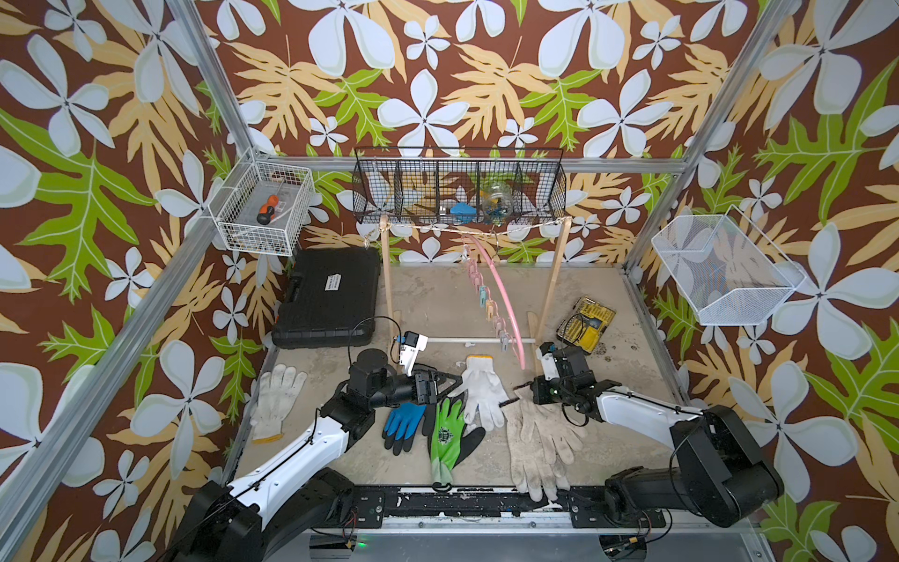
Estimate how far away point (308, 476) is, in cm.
52.0
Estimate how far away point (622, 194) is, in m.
1.05
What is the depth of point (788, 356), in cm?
68.0
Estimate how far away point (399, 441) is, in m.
0.81
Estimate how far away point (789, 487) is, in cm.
67.1
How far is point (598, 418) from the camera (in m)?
0.65
